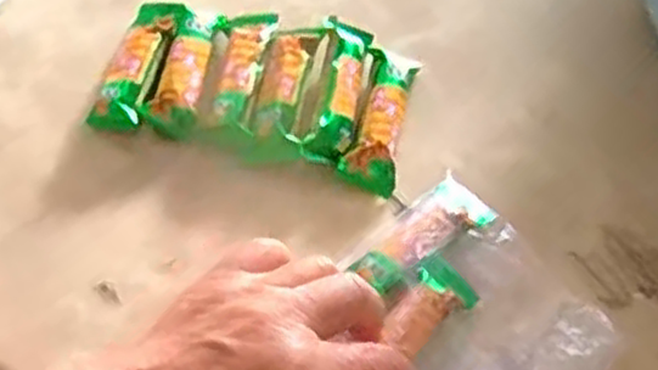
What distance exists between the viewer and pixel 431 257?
0.41 m

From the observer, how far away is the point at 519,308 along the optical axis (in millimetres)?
416

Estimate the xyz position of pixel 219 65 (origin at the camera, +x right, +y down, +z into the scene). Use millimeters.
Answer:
(-61, -66, 467)

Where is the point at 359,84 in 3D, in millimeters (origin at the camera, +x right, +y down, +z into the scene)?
(17, -55, 464)

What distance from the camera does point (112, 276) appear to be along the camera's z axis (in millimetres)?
425

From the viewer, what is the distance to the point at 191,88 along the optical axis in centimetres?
45.8

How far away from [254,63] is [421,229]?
0.431 feet

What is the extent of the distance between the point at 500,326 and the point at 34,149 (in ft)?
0.88

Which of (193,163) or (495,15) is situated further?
(495,15)

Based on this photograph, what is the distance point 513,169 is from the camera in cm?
45.8

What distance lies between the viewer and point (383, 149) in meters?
0.44

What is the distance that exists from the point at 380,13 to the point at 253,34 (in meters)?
0.09

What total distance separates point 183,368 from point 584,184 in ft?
0.80

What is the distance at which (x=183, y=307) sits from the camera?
352 millimetres

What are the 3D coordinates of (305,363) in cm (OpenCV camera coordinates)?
(-0.9, 7.1, 32.9)

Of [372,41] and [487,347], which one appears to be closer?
[487,347]

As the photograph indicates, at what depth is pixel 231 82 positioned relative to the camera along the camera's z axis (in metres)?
0.46

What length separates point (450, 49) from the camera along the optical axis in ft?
1.65

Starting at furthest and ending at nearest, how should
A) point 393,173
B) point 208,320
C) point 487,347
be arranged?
1. point 393,173
2. point 487,347
3. point 208,320

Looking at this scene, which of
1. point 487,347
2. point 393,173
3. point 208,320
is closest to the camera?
point 208,320

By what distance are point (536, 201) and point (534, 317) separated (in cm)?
6.6

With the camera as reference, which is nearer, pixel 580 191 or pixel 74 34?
pixel 580 191
